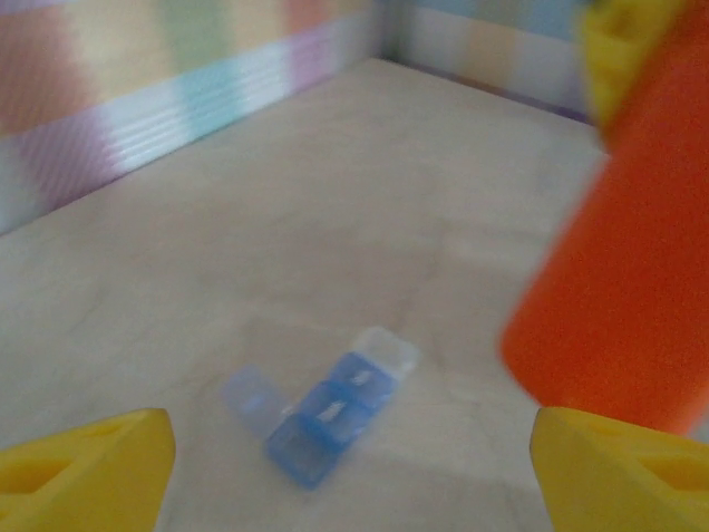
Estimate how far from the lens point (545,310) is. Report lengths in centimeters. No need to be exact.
Somewhere near 11 centimeters.
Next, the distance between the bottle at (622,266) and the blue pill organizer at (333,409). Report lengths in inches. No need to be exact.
Best guess: 8 inches.
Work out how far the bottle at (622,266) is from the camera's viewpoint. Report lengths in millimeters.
It's 96 millimeters away.
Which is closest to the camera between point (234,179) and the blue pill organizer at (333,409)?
I'd say the blue pill organizer at (333,409).
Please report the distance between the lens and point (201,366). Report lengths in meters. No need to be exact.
Somewhere near 0.31 meters.
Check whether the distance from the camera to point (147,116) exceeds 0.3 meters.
yes
